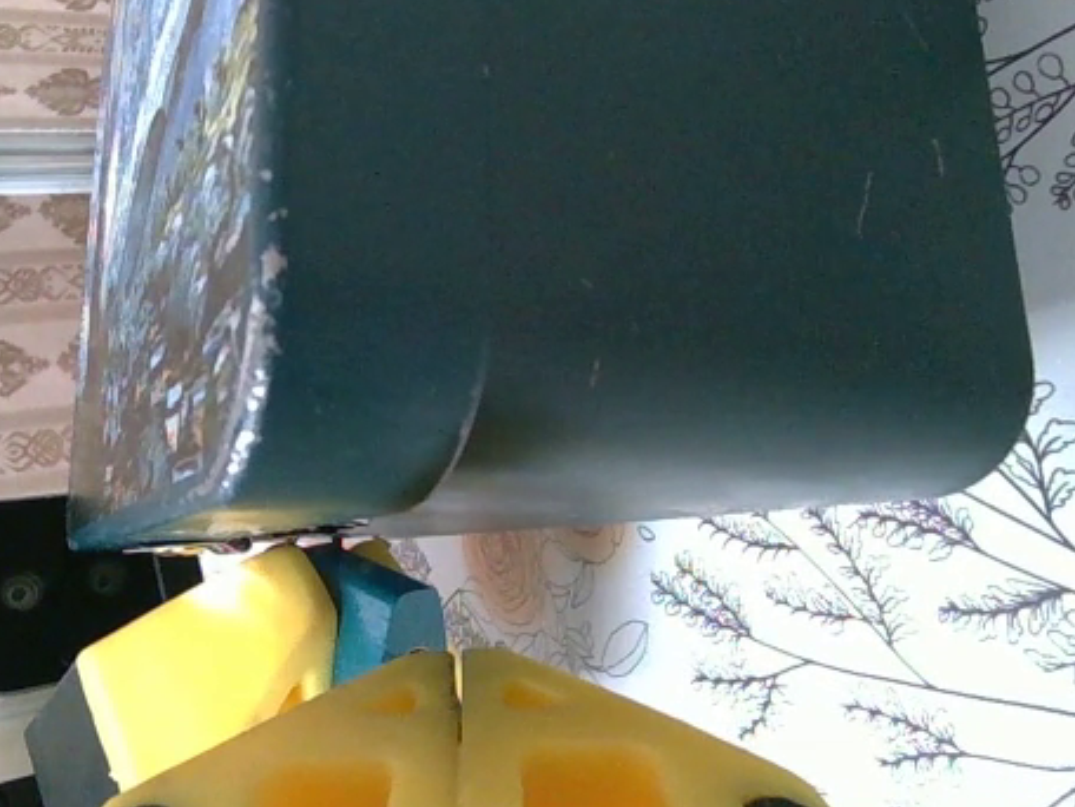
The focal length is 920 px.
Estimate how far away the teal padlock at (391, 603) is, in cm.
12.6
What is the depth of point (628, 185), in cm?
6.7
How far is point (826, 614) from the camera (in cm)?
13.8
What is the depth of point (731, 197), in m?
0.07
